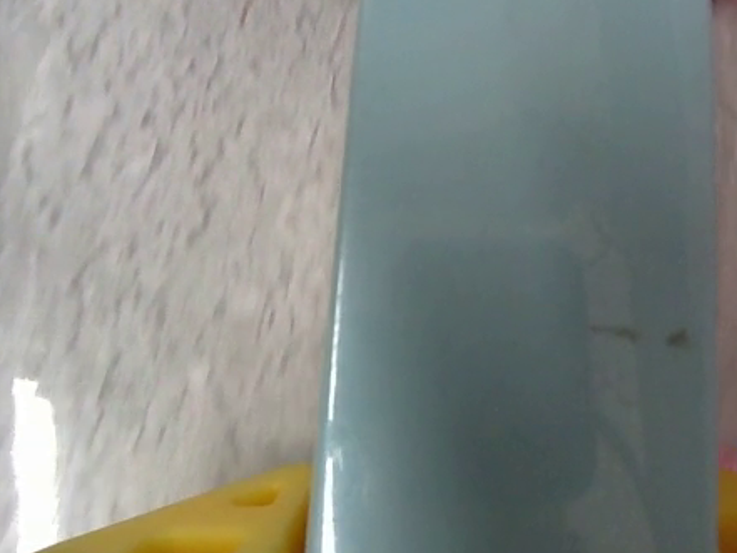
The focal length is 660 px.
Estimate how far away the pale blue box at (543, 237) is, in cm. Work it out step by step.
True size ~ 3.5 cm
Edge pixels: (338, 236), (714, 238)
Size in the image = sqrt((714 - 338)**2 + (238 - 236)**2) = 376 px
Distance = focal length * true size / size in the image = 660 * 3.5 / 376 = 6.1 cm
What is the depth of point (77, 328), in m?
0.101
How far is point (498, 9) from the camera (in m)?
0.066
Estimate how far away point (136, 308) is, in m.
0.103
